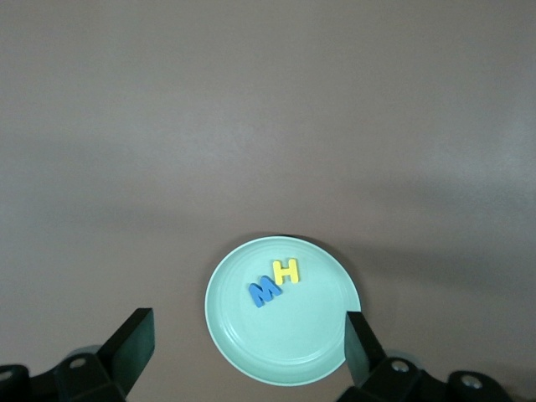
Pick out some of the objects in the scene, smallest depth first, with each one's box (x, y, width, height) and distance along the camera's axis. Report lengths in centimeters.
1. yellow letter H: [273, 259, 26, 26], 42.0 cm
2. blue letter M: [249, 276, 32, 31], 42.8 cm
3. turquoise plate: [205, 236, 155, 150], 43.2 cm

